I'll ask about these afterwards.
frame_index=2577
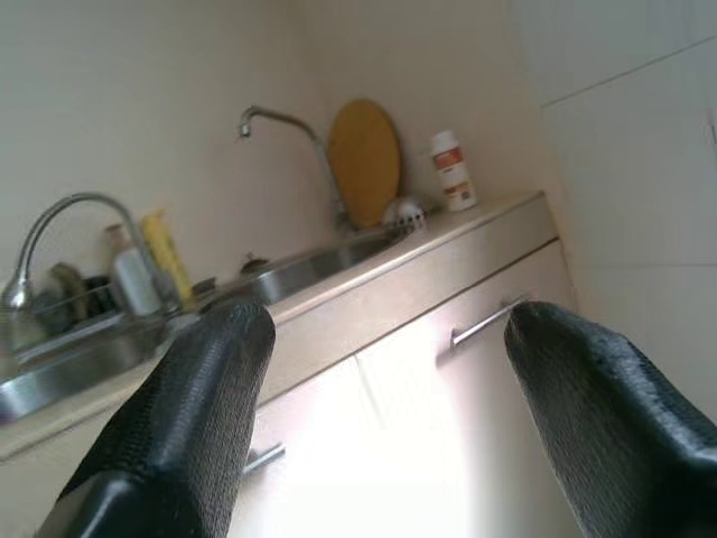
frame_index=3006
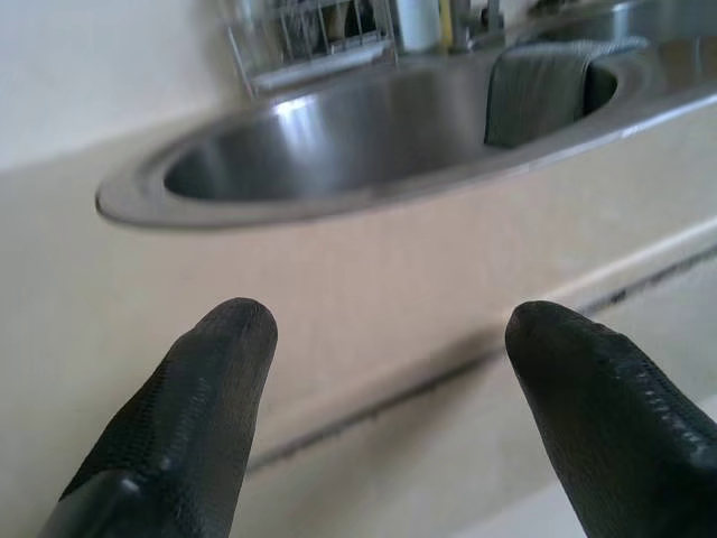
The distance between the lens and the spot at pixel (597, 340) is 74 mm.
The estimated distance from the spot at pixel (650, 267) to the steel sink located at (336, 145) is 470 mm.
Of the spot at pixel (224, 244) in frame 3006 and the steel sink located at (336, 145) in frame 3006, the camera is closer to the spot at pixel (224, 244) in frame 3006.
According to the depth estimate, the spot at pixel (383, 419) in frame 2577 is 564 mm from the camera.
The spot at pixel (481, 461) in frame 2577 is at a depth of 639 mm.
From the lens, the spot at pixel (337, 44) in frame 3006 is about 554 mm away.
